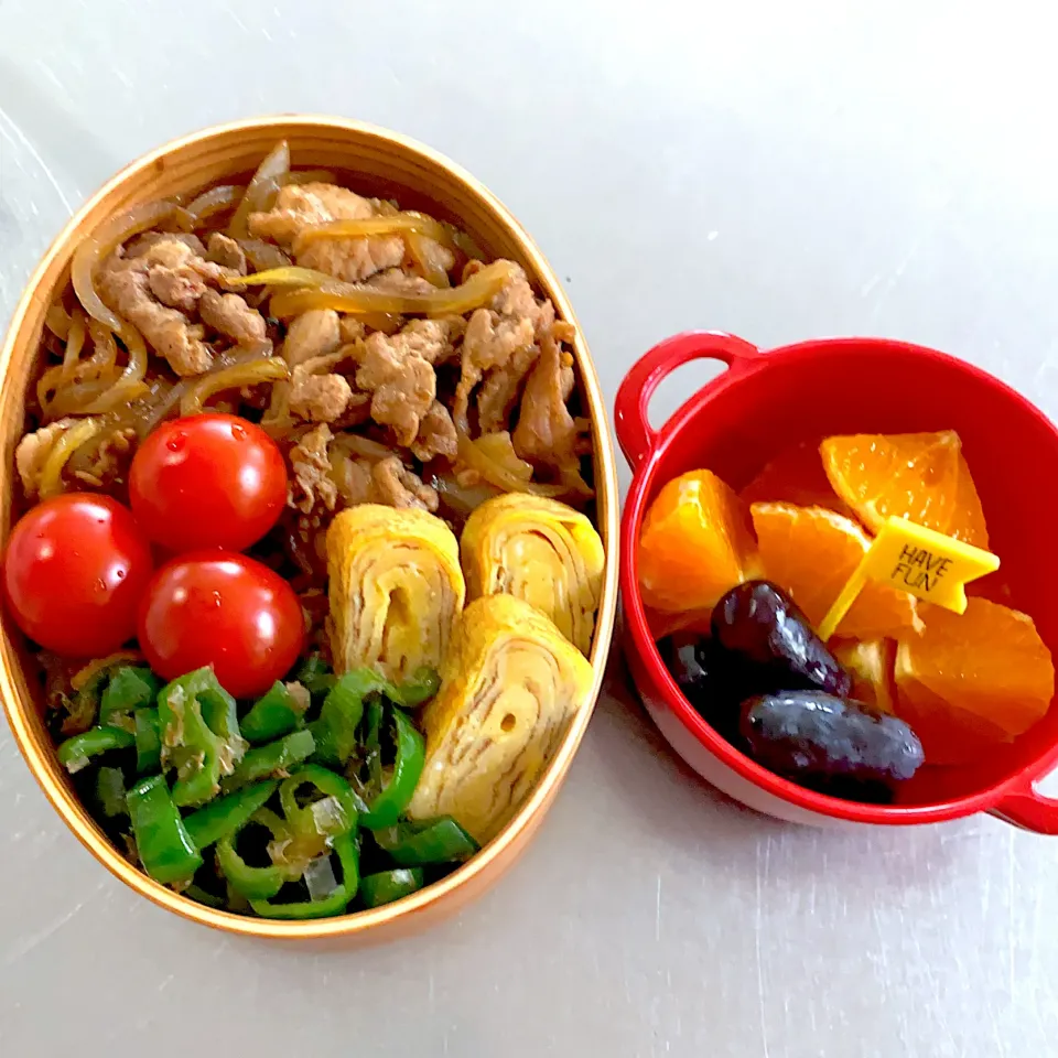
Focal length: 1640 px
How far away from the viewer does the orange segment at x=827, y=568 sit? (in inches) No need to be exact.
~12in

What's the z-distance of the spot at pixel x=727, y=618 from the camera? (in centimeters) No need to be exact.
~30cm

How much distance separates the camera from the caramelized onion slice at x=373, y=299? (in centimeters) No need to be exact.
~32cm

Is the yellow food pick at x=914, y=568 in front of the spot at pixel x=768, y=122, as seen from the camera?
yes

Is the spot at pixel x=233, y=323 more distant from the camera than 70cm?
no

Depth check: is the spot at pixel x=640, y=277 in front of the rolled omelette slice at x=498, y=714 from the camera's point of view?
no

